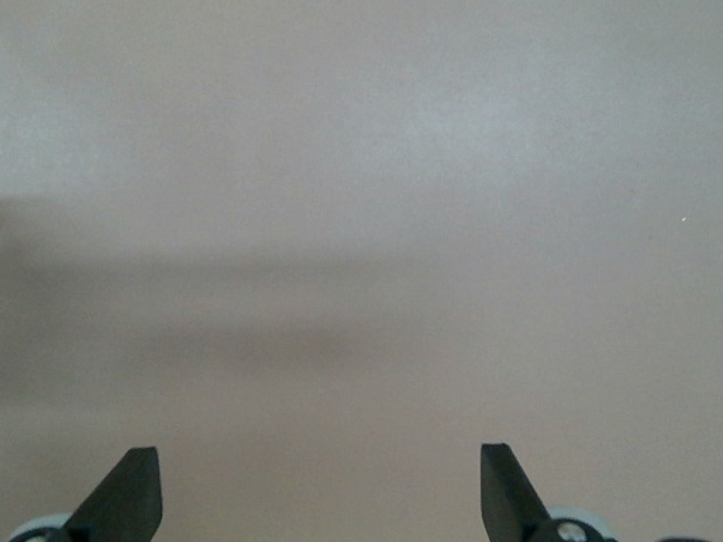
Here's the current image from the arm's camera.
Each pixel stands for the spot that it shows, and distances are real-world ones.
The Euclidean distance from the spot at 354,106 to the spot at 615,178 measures 298 millimeters.
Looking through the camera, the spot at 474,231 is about 615 millimeters away.
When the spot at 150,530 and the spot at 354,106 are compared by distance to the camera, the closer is the spot at 150,530.
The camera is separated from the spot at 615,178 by 598 millimeters.
